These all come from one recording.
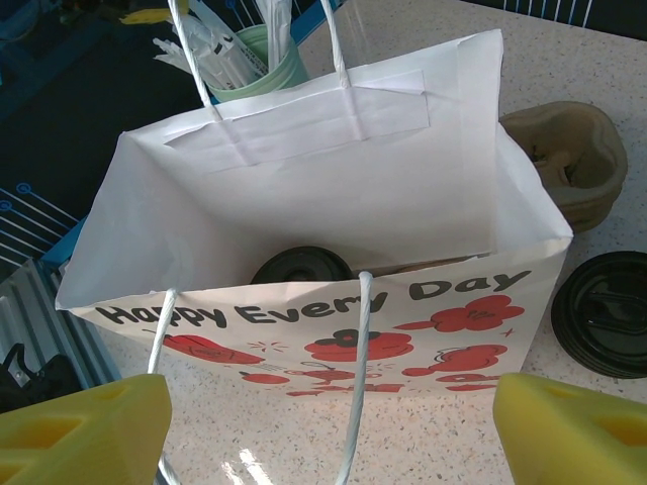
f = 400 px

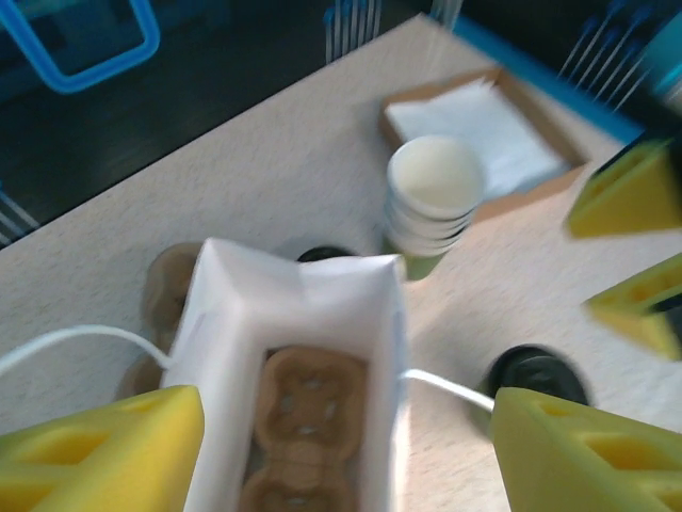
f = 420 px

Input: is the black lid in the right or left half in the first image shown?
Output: right
